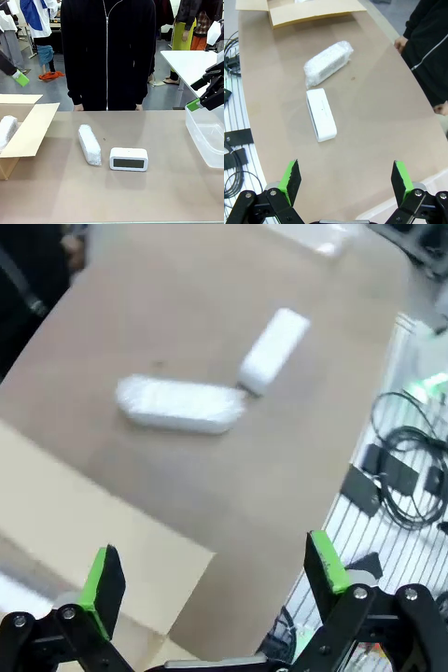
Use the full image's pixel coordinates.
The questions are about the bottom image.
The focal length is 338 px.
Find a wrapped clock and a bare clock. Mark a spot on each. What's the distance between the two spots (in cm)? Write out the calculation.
Wrapped clock: pixel (179, 405), depth ≈ 45.0 cm
Bare clock: pixel (275, 350), depth ≈ 47.2 cm
Offset across the image ≈ 16.3 cm
Depth offset = 47.2 − 45.0 = 2.2 cm
Straight-line distance = √(offset across the image² + depth offset²) = √(16.3² + 2.2²) = 16.4 cm
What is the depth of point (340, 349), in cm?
55.3
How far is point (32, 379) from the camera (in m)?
0.536
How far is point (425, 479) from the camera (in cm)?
65.7
